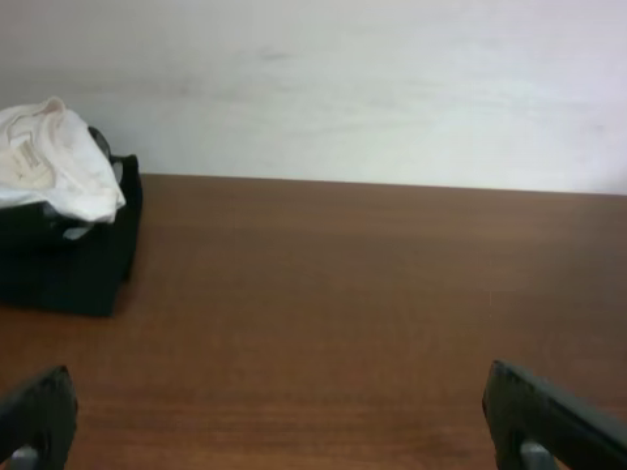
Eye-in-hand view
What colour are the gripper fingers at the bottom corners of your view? Black
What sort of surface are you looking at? A brown, wood-like tabletop
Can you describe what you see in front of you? I see a mostly empty brown surface with a pale, plain area behind it. At the left edge there is a crumpled white item, which looks like fabric, on top of something black. Two dark gripper fingers show at the bottom corners.
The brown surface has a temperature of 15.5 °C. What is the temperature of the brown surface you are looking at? 15.5 °C
How much is the distance from point [82, 426] to the pale wall near [387, 78]? I need it in mm. A rough figure will do. Answer in JSON. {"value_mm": 512}
Check which of the pale wall near [387, 78] and point [272, 423] is farther from the camera. Answer in JSON. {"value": "pale wall near [387, 78]"}
